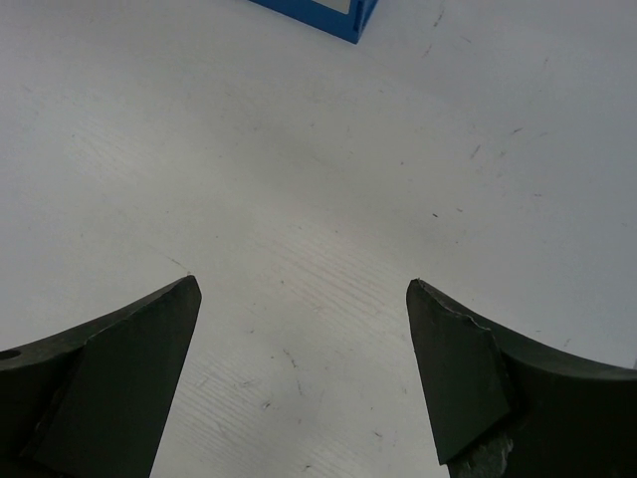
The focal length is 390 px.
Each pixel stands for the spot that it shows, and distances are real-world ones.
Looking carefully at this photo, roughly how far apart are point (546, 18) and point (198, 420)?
0.459 meters

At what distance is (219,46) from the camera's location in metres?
0.343

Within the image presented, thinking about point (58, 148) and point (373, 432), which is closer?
point (373, 432)

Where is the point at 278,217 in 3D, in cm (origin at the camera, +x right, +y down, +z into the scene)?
(-3.2, -2.2, 31.3)

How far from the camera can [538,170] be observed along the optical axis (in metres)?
0.325

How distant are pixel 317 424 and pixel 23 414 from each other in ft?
0.811

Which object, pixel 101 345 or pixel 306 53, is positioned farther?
pixel 306 53

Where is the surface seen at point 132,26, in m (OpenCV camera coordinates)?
(-0.166, -0.195, 0.344)

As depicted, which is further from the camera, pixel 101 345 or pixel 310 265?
pixel 310 265

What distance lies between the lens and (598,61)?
0.352 metres

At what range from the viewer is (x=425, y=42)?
13.77 inches

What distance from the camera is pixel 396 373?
0.291 metres

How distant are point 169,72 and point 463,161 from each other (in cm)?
26.3

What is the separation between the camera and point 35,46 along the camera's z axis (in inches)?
13.22

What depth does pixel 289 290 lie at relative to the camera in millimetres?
301

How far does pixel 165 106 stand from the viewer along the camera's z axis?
32.9cm

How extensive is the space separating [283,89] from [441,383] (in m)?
0.293

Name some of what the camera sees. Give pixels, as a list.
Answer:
- rack [318,15]
